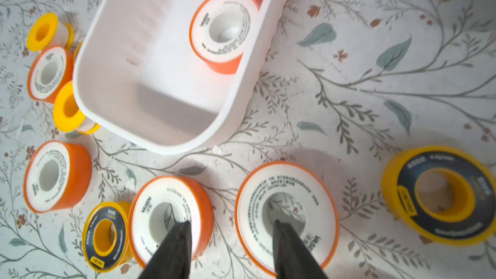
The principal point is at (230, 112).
Using the camera's axis convention (x right, y down, z forward), give the vector in centimeters that goes from the gripper's fingertips to the yellow spool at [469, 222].

(13.8, 1.1, 3.5)

